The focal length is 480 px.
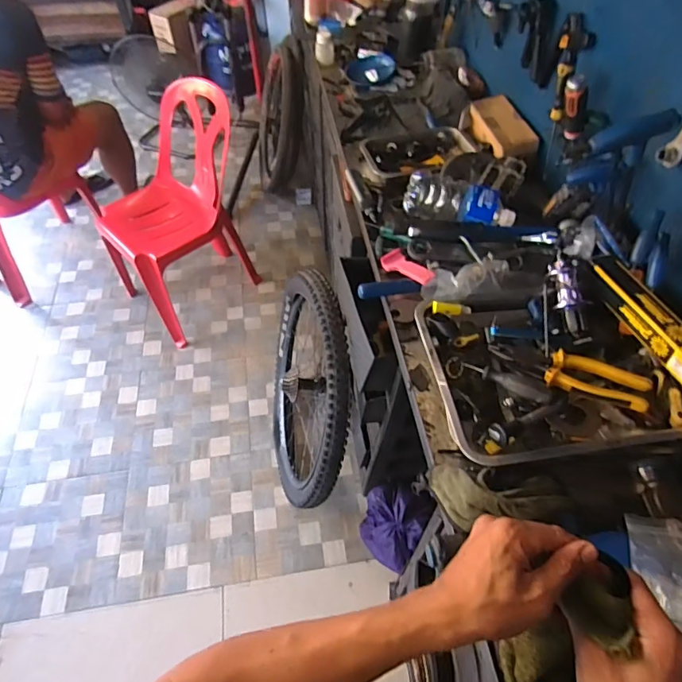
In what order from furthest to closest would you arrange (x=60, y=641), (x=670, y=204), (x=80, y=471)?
(x=80, y=471) > (x=60, y=641) > (x=670, y=204)

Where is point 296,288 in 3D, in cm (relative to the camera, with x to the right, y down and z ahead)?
(-13.2, -15.9, 142.7)

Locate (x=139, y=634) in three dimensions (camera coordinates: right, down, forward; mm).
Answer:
(-541, 788, 1276)

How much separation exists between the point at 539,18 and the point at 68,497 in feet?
5.90

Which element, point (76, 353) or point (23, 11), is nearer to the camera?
point (23, 11)

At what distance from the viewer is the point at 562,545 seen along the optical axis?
375 mm

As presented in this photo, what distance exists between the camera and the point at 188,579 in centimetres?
136.5

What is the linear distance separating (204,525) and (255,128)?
207.0cm

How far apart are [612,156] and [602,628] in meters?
0.65

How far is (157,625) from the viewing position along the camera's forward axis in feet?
4.24

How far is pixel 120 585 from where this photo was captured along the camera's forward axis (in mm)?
1364

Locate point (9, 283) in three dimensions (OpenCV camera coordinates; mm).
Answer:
(-1351, -235, 1939)

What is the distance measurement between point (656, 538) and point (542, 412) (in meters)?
0.19

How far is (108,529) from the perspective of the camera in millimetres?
1466

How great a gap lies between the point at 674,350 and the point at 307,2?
1.55 meters

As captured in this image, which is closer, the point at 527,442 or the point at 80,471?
the point at 527,442

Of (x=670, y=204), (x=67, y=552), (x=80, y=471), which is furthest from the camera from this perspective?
(x=80, y=471)

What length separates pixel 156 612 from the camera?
4.312 feet

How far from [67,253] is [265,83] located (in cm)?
129.0

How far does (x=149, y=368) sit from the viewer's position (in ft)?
5.95

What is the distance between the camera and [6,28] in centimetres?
150.4

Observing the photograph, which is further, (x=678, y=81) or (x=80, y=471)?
(x=80, y=471)

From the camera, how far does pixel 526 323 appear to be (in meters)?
0.76
